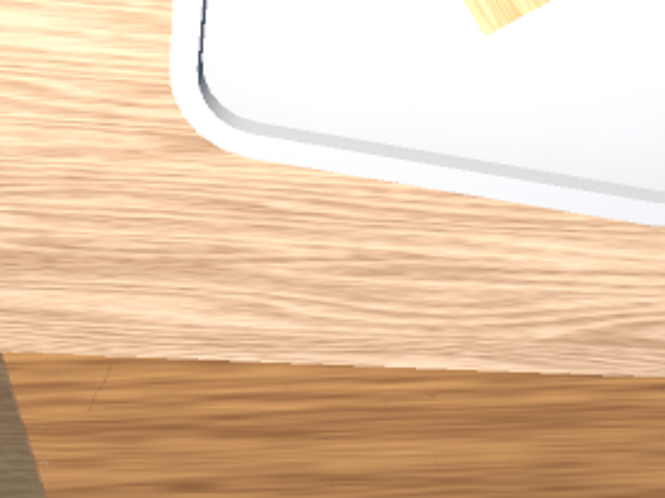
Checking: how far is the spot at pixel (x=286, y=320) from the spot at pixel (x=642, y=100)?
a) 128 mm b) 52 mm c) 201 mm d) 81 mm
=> a) 128 mm
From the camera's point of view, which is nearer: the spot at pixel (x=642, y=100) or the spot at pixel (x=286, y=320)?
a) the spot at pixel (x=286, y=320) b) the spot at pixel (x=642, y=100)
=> b) the spot at pixel (x=642, y=100)
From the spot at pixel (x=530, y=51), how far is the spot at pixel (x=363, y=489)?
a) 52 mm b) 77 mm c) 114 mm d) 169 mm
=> d) 169 mm
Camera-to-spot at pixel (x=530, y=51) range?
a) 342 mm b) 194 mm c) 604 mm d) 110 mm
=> a) 342 mm
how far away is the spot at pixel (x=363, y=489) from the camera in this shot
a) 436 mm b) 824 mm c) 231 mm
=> a) 436 mm
